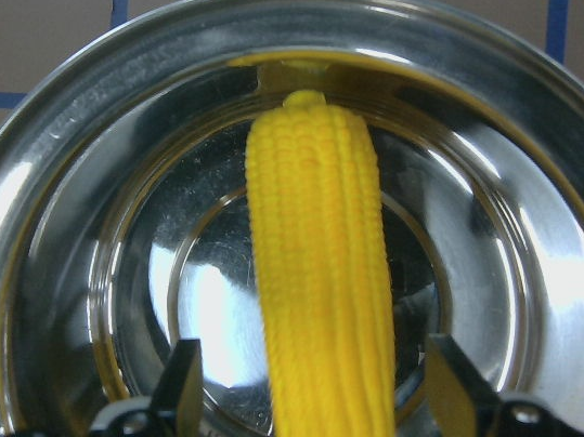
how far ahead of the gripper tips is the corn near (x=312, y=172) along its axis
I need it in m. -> about 0.039 metres
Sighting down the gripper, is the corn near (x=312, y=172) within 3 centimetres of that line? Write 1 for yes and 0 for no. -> 0
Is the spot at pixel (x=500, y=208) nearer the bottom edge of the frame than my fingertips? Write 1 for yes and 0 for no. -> 0
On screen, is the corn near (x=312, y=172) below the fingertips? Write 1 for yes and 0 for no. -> 0
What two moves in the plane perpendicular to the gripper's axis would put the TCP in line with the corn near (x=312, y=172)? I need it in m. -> right 0.002 metres, then up 0.057 metres
